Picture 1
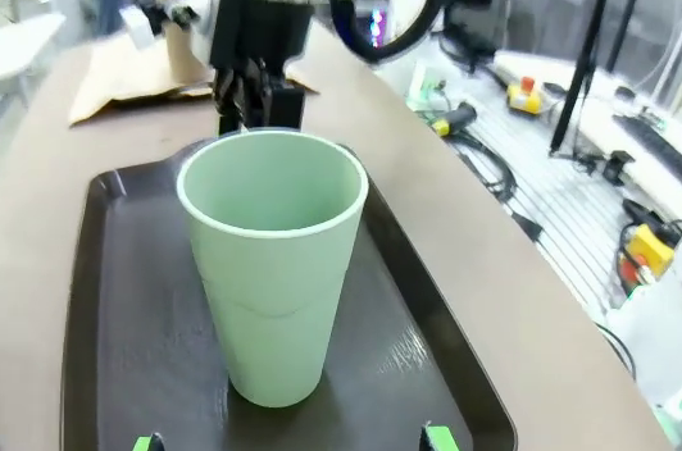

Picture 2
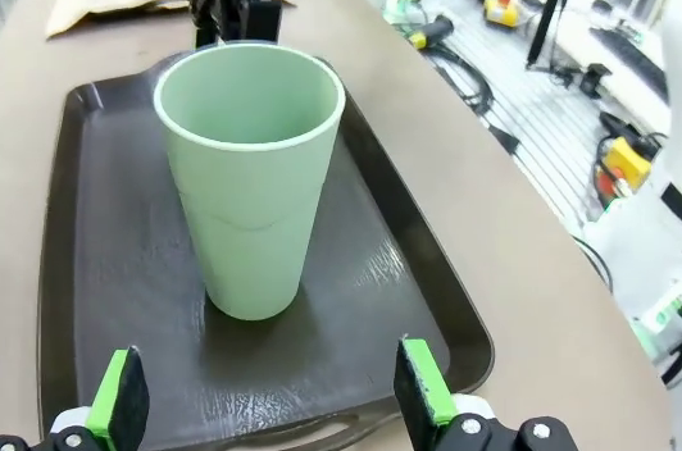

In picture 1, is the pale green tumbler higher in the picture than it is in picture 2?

no

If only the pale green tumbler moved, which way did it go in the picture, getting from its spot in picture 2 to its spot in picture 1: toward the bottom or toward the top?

toward the bottom

